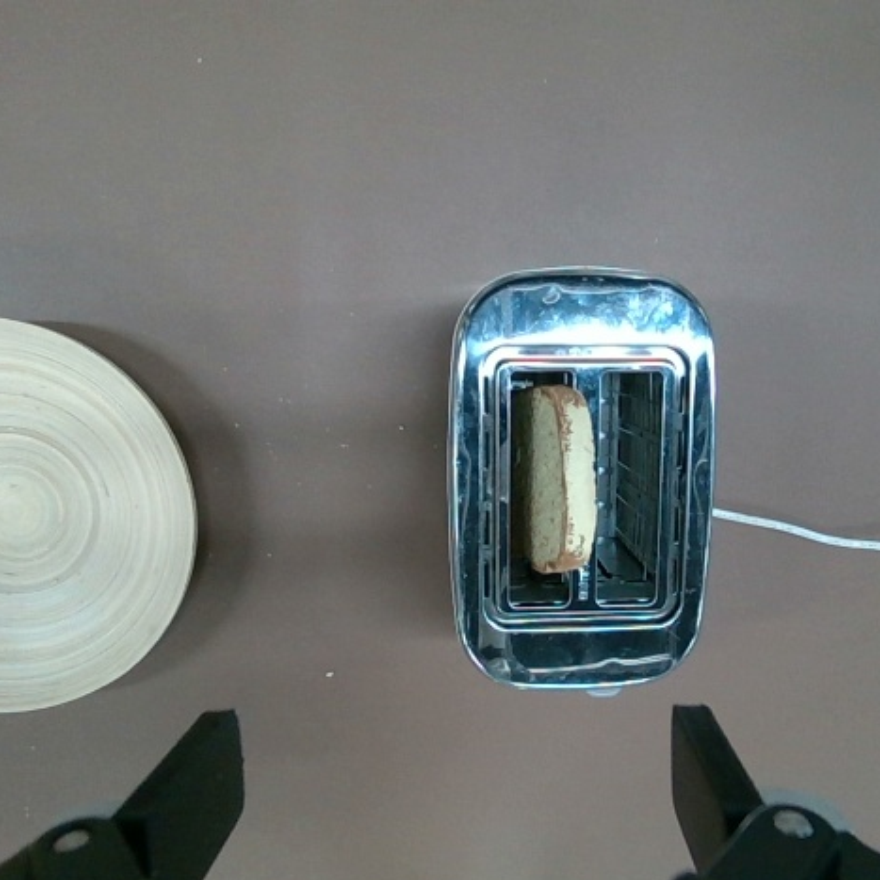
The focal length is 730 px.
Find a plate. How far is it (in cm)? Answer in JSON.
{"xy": [46, 500], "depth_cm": 56.6}
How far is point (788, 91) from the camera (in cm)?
56.7
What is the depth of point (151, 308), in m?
0.562
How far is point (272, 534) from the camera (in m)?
0.594
